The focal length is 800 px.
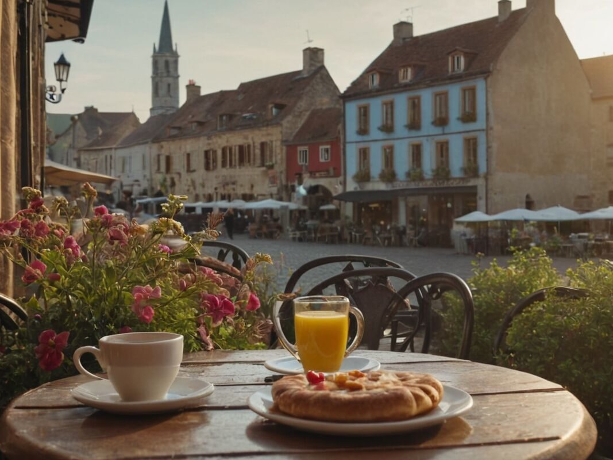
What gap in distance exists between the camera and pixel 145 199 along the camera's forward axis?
139 ft

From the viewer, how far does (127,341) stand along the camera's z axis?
1.77 meters

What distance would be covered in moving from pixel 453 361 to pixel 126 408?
42.5 inches

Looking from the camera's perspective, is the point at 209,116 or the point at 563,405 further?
the point at 209,116

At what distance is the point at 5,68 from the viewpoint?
4.41 m

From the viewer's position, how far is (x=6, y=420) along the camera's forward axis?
5.44 ft

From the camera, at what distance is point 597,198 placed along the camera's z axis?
37321mm

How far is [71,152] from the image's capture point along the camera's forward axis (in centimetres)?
6775

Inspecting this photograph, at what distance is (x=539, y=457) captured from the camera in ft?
4.60

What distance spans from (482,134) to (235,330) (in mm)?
30094

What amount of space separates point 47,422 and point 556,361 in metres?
2.43

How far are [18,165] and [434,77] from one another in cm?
2909

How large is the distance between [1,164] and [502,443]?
3559 mm

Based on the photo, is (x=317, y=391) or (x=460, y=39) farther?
(x=460, y=39)

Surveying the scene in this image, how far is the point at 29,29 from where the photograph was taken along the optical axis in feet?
21.2

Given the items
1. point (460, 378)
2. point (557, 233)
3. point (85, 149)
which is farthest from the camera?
point (85, 149)

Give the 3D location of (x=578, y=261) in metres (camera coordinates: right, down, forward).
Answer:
(1.49, 0.17, 4.38)

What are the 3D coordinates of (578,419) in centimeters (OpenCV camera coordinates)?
(55, 38, 162)

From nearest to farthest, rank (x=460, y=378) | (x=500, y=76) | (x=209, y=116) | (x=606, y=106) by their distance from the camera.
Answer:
(x=460, y=378), (x=500, y=76), (x=606, y=106), (x=209, y=116)

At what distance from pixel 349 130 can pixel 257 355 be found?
115ft

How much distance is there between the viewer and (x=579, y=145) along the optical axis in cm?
3593

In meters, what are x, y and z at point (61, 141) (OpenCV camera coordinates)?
(-21.62, -7.82, 70.11)

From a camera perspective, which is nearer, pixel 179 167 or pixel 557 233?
pixel 557 233
